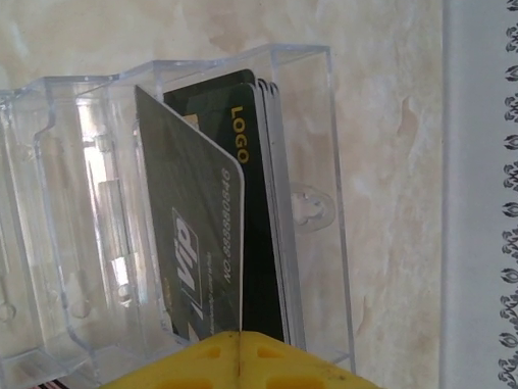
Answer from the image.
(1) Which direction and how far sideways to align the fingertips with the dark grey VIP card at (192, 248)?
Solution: 0.5 in left
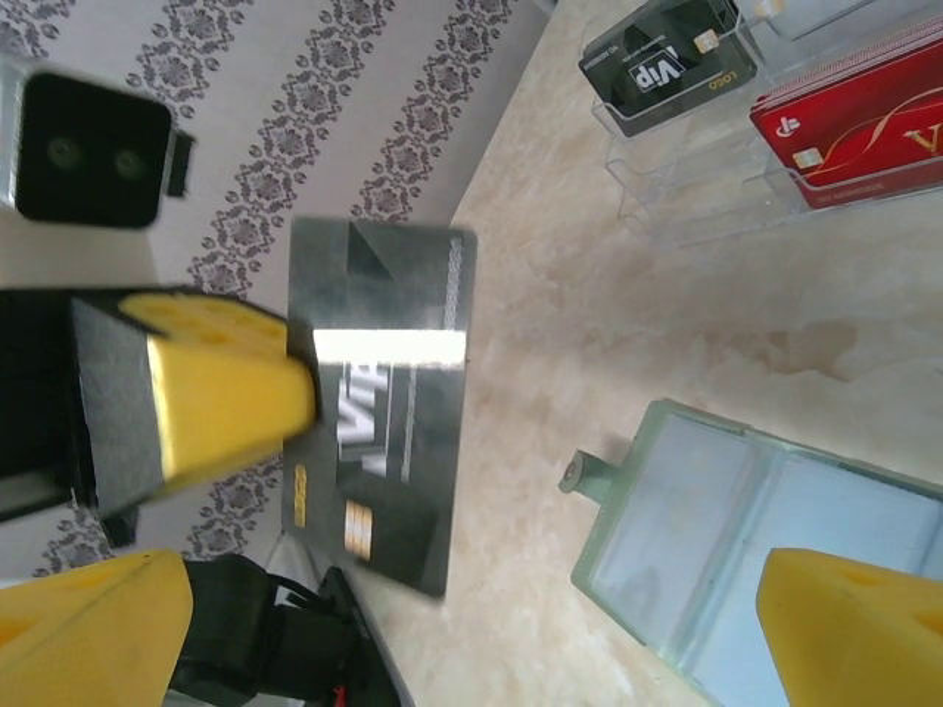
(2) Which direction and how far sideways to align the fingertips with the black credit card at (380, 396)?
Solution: 0.8 in left
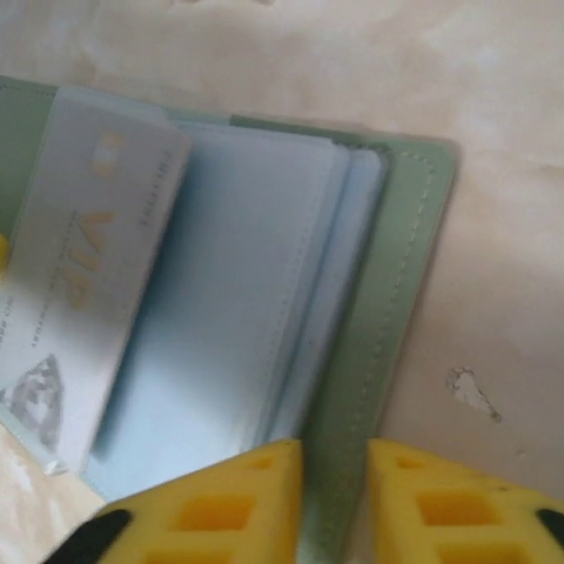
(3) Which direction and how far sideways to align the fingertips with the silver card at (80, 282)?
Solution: 2.6 in left
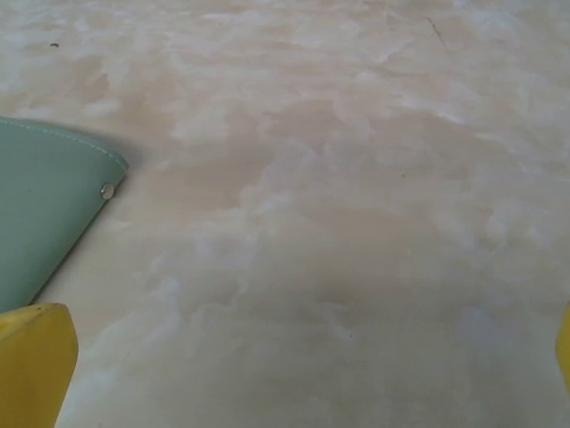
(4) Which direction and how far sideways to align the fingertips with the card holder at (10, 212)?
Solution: 4.6 in left
